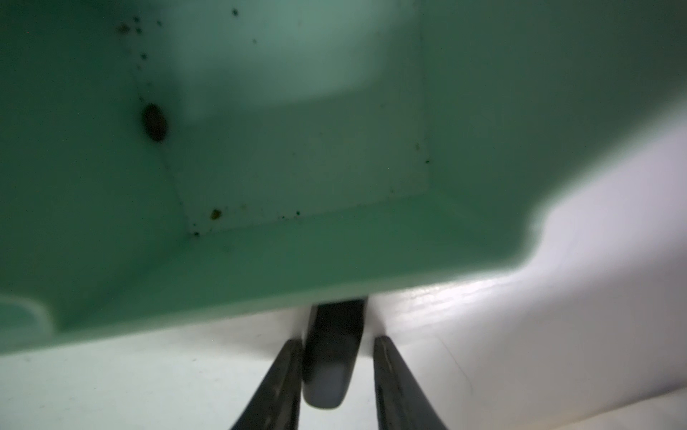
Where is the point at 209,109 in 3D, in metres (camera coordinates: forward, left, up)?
(0.065, 0.036, 0.026)

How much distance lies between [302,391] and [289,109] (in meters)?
0.09

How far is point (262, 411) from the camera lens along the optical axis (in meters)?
0.06

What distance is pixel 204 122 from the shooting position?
6.6cm

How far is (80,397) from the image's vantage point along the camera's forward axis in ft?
0.33

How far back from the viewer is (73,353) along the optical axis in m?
0.09

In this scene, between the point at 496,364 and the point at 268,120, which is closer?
the point at 268,120

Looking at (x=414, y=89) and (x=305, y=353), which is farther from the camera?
(x=305, y=353)

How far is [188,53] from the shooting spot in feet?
0.20

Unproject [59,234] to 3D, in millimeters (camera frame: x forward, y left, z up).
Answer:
(43, 50, -4)

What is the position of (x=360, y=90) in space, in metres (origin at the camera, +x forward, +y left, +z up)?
(0.063, -0.005, 0.030)

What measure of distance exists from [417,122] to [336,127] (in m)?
0.02

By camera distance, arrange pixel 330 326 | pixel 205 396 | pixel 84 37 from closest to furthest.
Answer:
pixel 84 37, pixel 330 326, pixel 205 396

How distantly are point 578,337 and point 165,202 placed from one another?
0.15m

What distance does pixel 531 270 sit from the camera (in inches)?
3.21

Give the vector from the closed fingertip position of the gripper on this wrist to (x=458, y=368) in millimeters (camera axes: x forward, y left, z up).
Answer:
(0, -47, -8)

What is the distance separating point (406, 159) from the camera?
68 mm

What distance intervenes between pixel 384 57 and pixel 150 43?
2.33 inches

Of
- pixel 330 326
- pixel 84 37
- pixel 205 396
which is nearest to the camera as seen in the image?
pixel 84 37

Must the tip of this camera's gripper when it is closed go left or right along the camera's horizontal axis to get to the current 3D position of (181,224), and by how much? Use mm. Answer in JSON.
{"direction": "left", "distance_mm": 48}

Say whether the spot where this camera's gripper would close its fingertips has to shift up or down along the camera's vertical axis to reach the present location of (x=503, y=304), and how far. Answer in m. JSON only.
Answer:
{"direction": "up", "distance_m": 0.020}

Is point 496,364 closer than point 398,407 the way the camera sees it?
No

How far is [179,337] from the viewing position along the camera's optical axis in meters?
0.09

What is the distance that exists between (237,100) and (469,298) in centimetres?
9.5

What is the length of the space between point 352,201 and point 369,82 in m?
0.03

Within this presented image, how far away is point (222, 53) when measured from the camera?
0.200 feet

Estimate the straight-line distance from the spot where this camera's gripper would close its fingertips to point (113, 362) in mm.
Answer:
91
